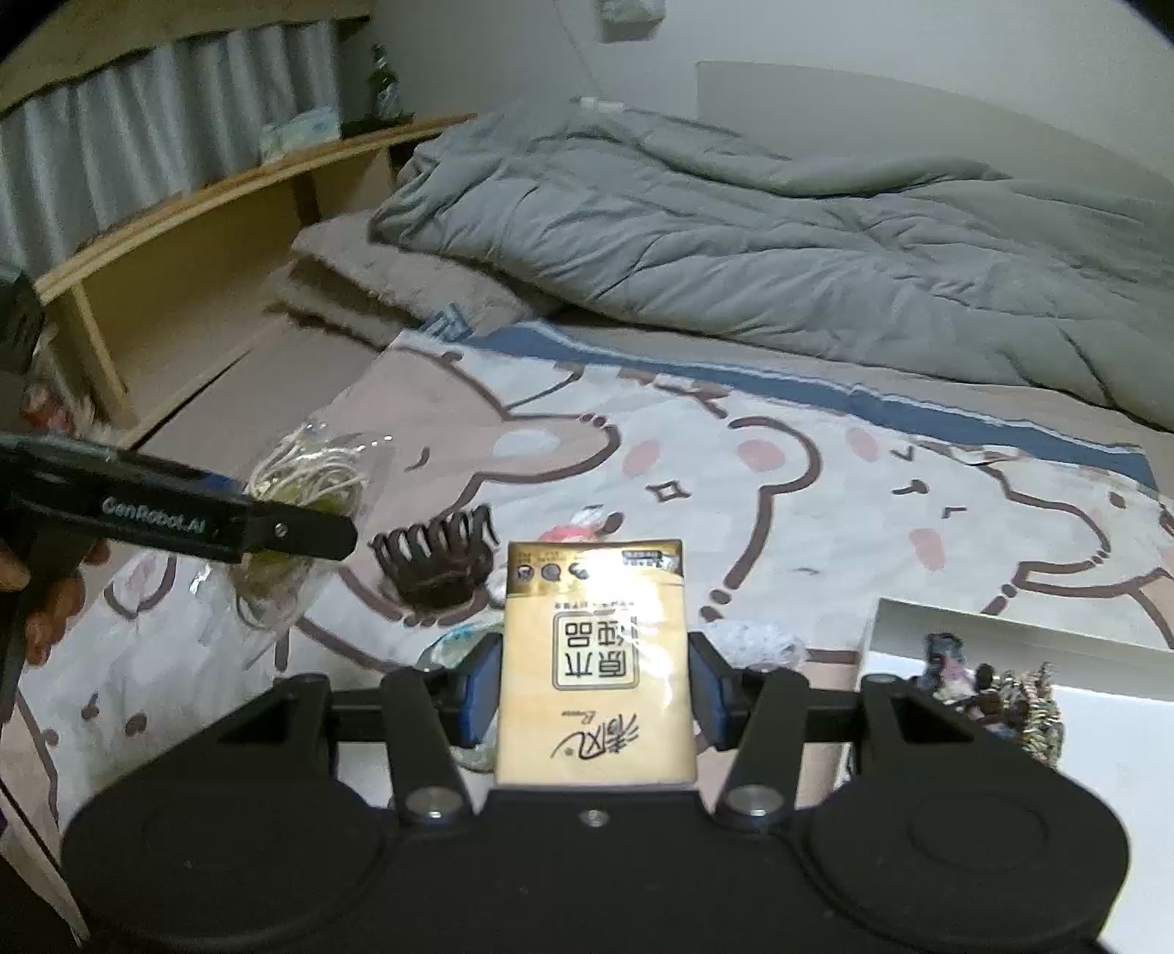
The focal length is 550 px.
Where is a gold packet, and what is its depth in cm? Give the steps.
Position in the image: (596, 650)
Endpoints: (503, 665), (687, 661)
Span in the image = sqrt((687 - 503)**2 + (665 - 661)**2) = 184 px
True span ~ 4.3 cm
Distance from the camera = focal length * true span / span in the image = 550 * 4.3 / 184 = 12.9 cm
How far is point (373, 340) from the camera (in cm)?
74.4
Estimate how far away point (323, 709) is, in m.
0.074
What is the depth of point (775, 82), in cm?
82.6
